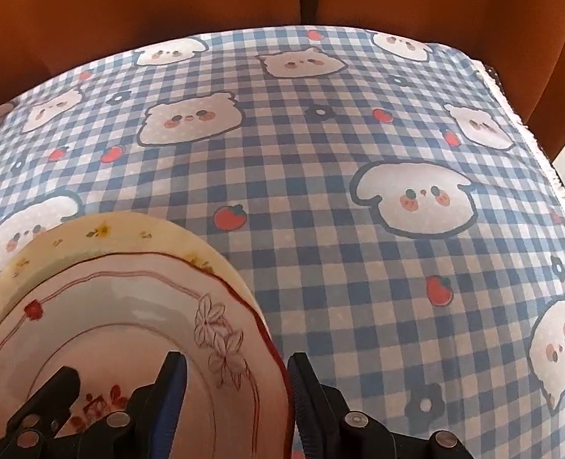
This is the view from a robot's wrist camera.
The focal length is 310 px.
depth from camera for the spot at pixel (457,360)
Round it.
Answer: 0.17 metres
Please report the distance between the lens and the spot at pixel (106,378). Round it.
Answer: 0.12 metres
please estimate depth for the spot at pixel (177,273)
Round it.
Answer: 0.13 metres
